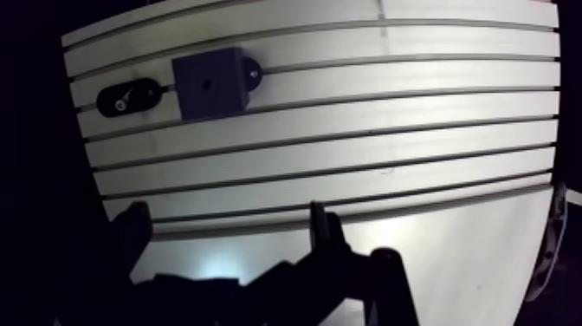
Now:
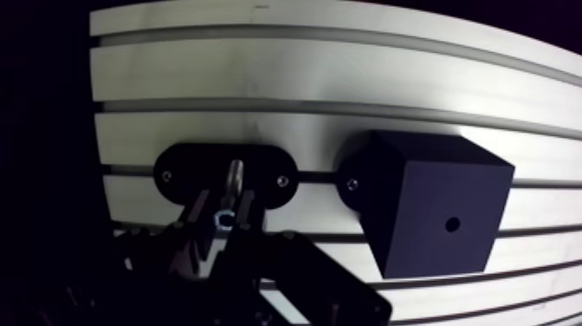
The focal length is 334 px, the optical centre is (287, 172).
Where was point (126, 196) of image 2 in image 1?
[88, 122]
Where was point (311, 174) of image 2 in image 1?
[167, 87]
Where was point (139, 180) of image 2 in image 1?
[93, 111]
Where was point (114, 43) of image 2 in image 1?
[74, 48]
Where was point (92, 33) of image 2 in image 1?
[63, 46]
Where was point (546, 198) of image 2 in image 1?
[335, 74]
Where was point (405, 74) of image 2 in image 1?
[199, 25]
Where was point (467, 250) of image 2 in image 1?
[223, 98]
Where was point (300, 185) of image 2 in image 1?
[163, 94]
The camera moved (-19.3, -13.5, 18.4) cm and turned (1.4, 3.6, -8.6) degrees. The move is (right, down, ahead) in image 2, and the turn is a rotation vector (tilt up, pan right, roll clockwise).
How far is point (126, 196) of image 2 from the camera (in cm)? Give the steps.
Same point in image 1: (88, 122)
Lens distortion: too large to triangulate
Depth ≈ 24.3 cm
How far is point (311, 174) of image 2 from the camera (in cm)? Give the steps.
Same point in image 1: (167, 87)
Lens distortion: too large to triangulate
Depth ≈ 24.3 cm
